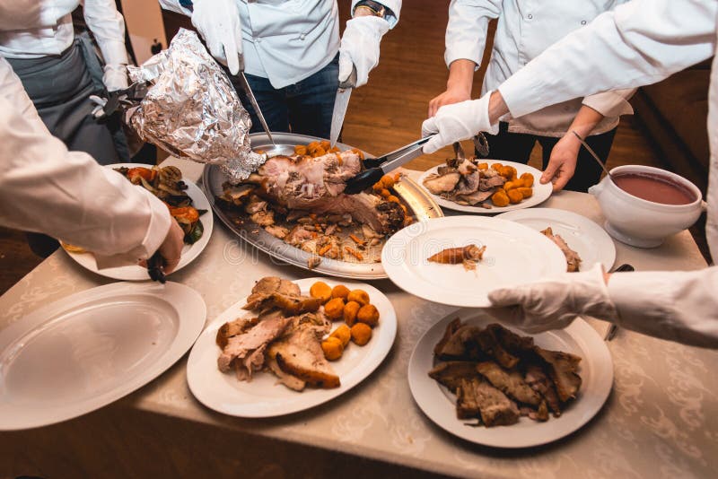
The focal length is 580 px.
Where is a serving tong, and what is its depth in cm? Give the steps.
Location: (384, 166)
Endpoints: (344, 190), (433, 135)
Apparent size = sqrt((433 - 344)**2 + (190 - 135)**2) = 105 px
Physical size ~ 18.1 cm
Distance = focal length * physical size / apparent size = 580 * 18.1 / 105 = 100.0 cm
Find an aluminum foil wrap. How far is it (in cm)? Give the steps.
Location: (194, 108)
Endpoints: (154, 56), (246, 176)
Apparent size = sqrt((246 - 154)**2 + (176 - 56)**2) = 151 px
Physical size ~ 27.4 cm
Distance = focal length * physical size / apparent size = 580 * 27.4 / 151 = 105.2 cm
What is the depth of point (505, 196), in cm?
108.2
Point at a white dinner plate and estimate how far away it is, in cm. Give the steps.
Location: (267, 384)
Endpoints: (192, 391), (395, 335)
Apparent size = sqrt((395 - 192)**2 + (391 - 335)**2) = 211 px
Physical size ~ 28.0 cm
Distance = focal length * physical size / apparent size = 580 * 28.0 / 211 = 77.0 cm
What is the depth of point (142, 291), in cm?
90.1
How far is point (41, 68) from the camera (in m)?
1.297
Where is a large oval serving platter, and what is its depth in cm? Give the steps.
Location: (293, 253)
Endpoints: (205, 192), (442, 215)
Apparent size = sqrt((442 - 205)**2 + (215 - 192)**2) = 238 px
Physical size ~ 42.9 cm
Distance = focal length * physical size / apparent size = 580 * 42.9 / 238 = 104.5 cm
